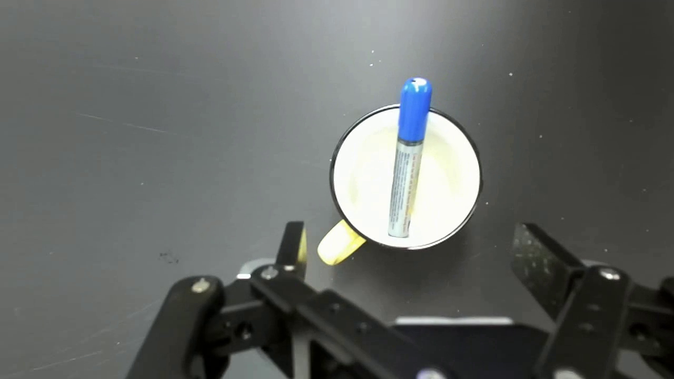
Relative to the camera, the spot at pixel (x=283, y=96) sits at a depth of 0.36 metres.
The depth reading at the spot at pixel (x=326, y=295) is 0.10 metres.
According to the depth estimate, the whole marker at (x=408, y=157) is 0.25 metres from the camera.
